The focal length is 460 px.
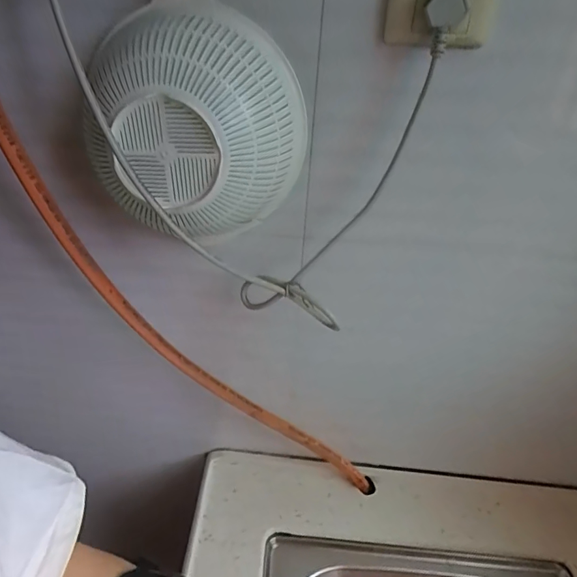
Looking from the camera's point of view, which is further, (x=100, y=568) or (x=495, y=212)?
(x=495, y=212)

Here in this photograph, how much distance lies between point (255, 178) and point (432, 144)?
0.532ft

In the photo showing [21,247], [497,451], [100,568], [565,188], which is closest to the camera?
[100,568]

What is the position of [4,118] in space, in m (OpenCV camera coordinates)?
(-0.229, -0.137, 0.352)

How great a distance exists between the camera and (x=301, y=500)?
0.645 metres

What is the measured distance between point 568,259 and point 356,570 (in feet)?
1.524

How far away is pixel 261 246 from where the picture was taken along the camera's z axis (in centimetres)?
49.6

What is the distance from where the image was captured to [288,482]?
2.174ft

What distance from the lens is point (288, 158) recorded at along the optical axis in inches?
15.62

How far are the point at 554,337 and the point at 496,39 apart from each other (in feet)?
1.143

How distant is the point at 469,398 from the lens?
0.618 metres

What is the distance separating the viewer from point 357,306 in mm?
534

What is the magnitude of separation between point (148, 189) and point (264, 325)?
254 millimetres

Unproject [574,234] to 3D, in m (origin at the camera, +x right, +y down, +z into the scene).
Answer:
(0.300, -0.058, 0.493)

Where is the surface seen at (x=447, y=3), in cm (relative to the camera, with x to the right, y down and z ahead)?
(11.9, -21.5, 34.2)

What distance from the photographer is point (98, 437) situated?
684mm

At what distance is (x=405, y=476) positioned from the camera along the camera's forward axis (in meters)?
0.683

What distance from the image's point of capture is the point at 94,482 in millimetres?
705

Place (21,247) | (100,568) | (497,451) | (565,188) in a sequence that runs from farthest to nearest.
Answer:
1. (497,451)
2. (21,247)
3. (565,188)
4. (100,568)

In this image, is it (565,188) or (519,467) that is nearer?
(565,188)

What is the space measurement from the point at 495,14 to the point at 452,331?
1.113 ft

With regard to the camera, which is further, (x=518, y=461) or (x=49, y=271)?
(x=518, y=461)

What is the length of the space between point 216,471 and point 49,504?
14.31 inches
